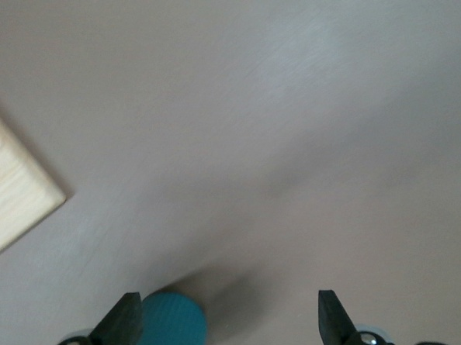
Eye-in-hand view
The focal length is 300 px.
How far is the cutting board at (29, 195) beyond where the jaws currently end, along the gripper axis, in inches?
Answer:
The cutting board at (29, 195): 4.1 in.
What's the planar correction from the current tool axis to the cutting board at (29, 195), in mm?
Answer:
Shift 182 mm to the left and 41 mm up.
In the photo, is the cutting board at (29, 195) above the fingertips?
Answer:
Yes.
